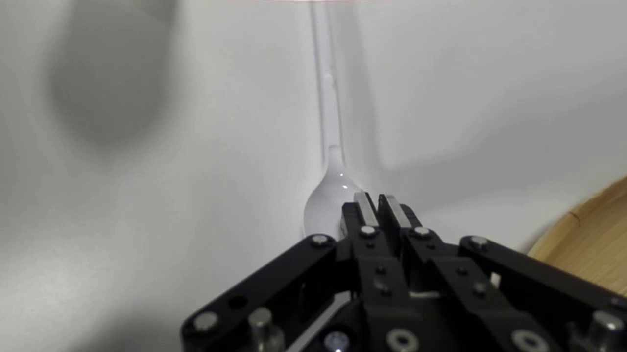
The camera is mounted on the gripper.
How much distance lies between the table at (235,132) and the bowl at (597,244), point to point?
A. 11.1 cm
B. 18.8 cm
B. 18.8 cm
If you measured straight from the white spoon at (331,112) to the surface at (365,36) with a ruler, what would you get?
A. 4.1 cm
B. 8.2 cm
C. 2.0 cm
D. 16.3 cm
A. 4.1 cm
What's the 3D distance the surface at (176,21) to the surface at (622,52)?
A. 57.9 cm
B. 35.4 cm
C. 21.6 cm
C. 21.6 cm
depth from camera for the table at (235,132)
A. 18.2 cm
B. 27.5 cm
A. 18.2 cm
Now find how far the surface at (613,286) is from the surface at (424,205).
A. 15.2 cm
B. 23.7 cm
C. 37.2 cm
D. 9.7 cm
D. 9.7 cm
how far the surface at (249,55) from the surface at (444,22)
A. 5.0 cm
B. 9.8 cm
B. 9.8 cm
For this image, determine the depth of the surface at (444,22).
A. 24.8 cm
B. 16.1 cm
B. 16.1 cm
